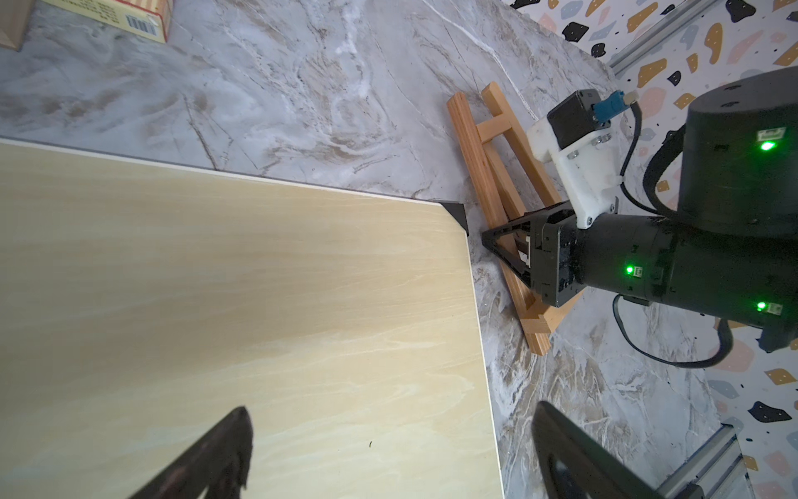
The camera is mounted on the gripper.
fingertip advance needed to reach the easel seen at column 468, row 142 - 253 mm.
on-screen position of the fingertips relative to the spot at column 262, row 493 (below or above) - Above.
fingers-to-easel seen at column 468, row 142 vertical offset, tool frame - Up 58 mm.
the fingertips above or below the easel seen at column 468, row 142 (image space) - Below.
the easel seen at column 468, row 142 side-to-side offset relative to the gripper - Right 79 mm.
